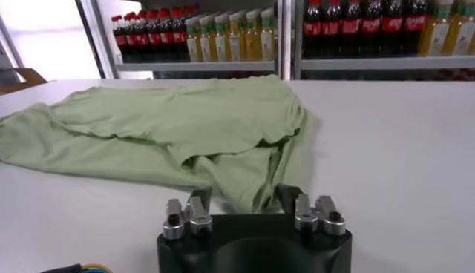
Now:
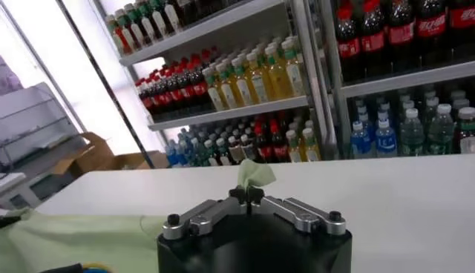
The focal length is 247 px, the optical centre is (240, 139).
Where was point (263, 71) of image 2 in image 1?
[241, 34]
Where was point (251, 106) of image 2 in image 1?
[223, 62]
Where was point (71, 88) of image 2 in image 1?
[12, 13]
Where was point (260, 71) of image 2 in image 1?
[238, 33]
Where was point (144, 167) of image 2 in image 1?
hidden
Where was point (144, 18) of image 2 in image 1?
out of view
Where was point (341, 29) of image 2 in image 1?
[310, 12]
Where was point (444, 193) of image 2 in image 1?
[356, 92]
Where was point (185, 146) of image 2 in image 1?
hidden
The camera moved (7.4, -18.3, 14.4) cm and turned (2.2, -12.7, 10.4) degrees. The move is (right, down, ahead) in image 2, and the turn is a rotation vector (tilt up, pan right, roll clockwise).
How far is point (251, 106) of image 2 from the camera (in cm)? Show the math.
Same point in image 1: (223, 62)
Lens distortion: small
Without the rotation = (223, 62) rotated by (-2.2, 12.7, -10.4) degrees = (265, 71)
Disparity in y = 71 − 106 = -35 px
Pixels from centre = 71 − 139 = -68 px
Depth = (focal length × move down − pixels from centre × move ahead) ÷ disparity = (247 × (-18.3) − (-68) × 14.4) ÷ (-35) = (-4520.1 − (-979.2)) ÷ (-35) = -3540.9 ÷ (-35) = 101.2 cm
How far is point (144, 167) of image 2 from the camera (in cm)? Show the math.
Same point in image 1: hidden, so can't triangulate
Estimated depth ≈ 225.4 cm
